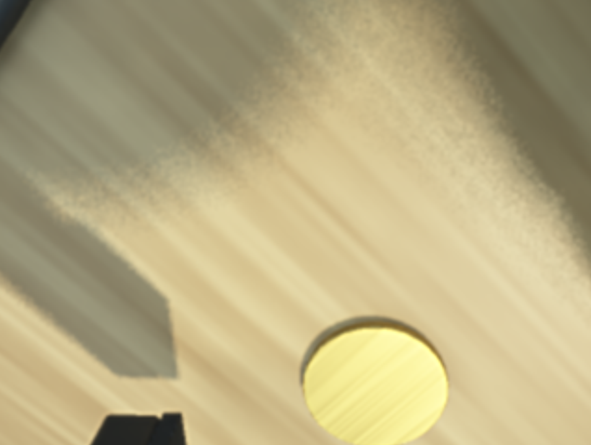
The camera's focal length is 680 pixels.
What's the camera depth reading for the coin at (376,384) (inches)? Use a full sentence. The camera sees the coin at (376,384) at a depth of 3.8 in.
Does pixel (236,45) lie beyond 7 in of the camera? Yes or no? no
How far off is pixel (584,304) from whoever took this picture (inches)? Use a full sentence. The z-distance from the camera to pixel (584,304) is 3.5 in.
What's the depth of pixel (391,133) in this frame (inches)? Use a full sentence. The z-distance from the camera to pixel (391,133) is 3.3 in.
